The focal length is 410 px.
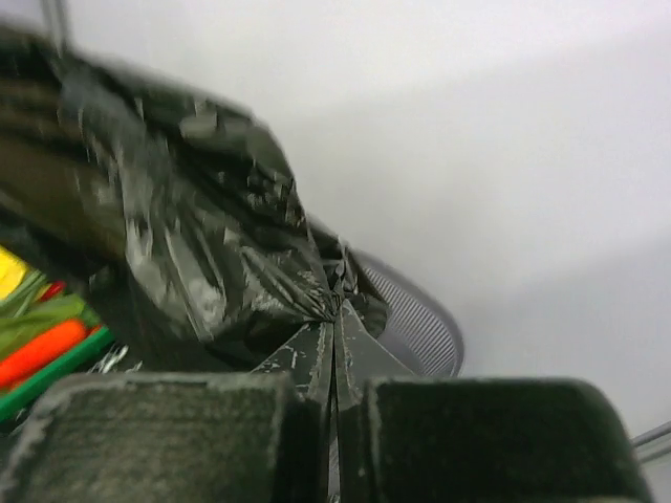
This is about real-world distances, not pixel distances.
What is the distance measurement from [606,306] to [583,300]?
0.090 ft

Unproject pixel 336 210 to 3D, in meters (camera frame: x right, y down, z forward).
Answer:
(-0.006, -0.075, 0.673)

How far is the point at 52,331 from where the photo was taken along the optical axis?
617 millimetres

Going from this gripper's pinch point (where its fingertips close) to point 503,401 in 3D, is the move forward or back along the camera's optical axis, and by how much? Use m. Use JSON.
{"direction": "back", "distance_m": 0.112}

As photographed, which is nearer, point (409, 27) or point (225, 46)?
point (409, 27)

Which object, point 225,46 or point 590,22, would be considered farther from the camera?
point 225,46

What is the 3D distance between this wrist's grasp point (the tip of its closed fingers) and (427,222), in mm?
474

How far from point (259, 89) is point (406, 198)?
27.7cm

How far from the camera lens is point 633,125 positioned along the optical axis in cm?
42.8

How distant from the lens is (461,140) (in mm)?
519

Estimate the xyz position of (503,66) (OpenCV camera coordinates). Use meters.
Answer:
(0.185, -0.213, 0.459)

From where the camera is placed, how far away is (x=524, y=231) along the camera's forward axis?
53.6 centimetres

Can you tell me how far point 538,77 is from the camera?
0.448m

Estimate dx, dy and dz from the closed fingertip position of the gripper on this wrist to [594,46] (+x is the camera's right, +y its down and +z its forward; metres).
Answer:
(0.262, -0.233, 0.264)

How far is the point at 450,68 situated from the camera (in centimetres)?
48.5

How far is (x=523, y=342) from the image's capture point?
0.631 m

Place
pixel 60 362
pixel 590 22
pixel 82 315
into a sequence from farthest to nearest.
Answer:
1. pixel 82 315
2. pixel 60 362
3. pixel 590 22

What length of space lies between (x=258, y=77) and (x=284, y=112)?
0.064m

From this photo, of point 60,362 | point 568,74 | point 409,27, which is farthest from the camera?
point 60,362

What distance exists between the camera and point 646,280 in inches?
19.47

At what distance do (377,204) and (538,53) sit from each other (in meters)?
0.282

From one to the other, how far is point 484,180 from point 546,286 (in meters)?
0.173

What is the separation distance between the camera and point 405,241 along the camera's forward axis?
0.639m

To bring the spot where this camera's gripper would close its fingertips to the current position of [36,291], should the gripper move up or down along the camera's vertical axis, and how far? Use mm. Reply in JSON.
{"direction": "down", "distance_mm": 39}

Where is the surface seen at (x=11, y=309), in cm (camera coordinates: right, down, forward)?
(-50.9, 8.3, 62.9)

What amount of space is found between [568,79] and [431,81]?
0.494 feet

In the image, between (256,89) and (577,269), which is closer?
(577,269)
